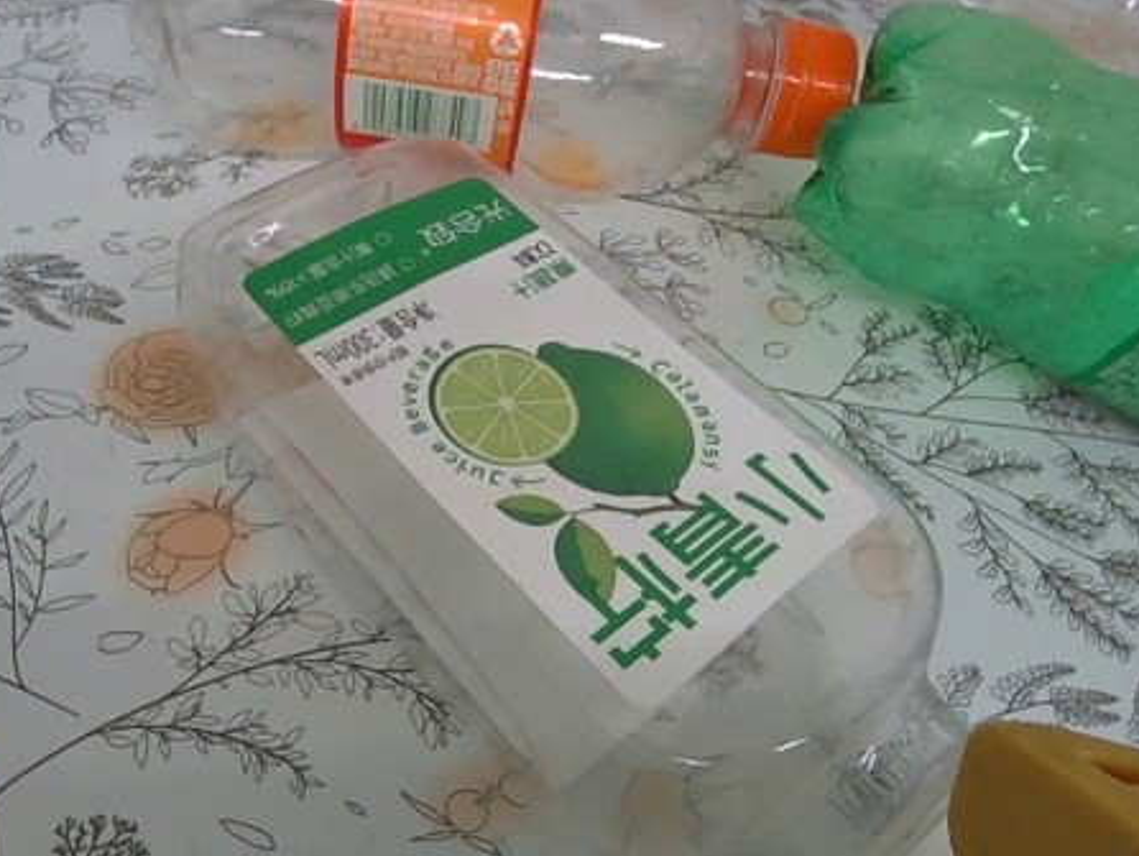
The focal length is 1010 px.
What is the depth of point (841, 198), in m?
0.222
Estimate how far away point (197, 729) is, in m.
0.160
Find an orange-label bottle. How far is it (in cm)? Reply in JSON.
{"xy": [458, 24], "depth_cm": 20.8}
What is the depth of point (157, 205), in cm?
23.7
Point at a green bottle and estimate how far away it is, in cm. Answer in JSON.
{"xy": [1068, 203], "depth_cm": 19.6}
